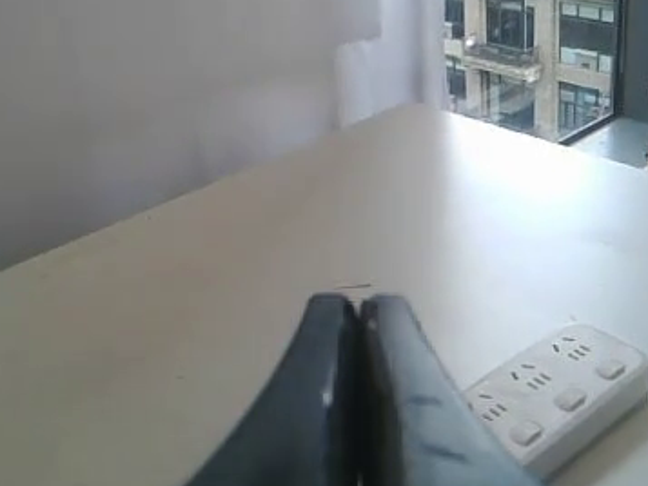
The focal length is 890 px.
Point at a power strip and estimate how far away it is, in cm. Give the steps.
Pixel: (563, 388)
Opposite edges: (530, 347), (599, 434)
Size in pixels = sqrt((599 - 530)^2 + (434 - 347)^2) = 111 px
Actual size ≈ 6.6 cm
Distance from the camera = focal length * actual size / size in pixels = 890 * 6.6 / 111 = 52.9 cm
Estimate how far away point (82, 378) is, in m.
0.628
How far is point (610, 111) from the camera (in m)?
2.669
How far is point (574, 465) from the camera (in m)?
0.509
